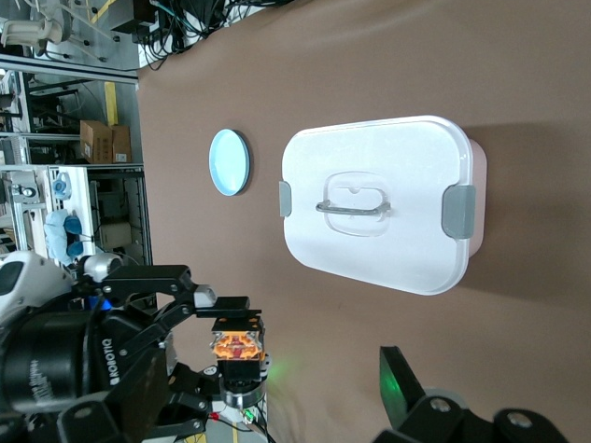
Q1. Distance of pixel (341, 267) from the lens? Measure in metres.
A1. I'd estimate 0.586 metres.

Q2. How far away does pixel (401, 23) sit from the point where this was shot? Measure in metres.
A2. Estimated at 0.616 metres.

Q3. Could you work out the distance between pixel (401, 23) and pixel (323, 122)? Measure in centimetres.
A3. 23.4 centimetres

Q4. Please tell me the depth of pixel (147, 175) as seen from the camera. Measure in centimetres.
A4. Maybe 148.5 centimetres.

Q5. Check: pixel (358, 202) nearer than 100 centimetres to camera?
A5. yes

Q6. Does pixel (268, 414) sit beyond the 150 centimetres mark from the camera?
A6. no

